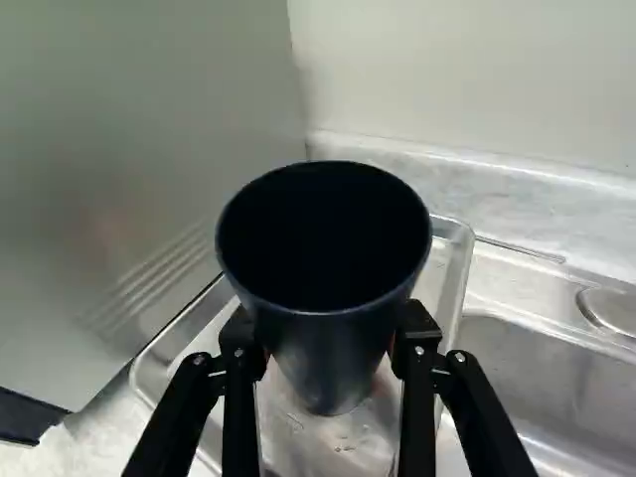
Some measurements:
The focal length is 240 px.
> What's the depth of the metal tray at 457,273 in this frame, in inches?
That's 10in.
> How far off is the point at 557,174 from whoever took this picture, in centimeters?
I'd estimate 25cm.
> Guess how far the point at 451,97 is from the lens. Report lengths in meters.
I'd estimate 0.27m.
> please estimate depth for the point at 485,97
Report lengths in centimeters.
26cm, roughly.
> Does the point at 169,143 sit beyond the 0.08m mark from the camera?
yes
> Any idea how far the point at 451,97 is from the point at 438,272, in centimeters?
I get 20cm.
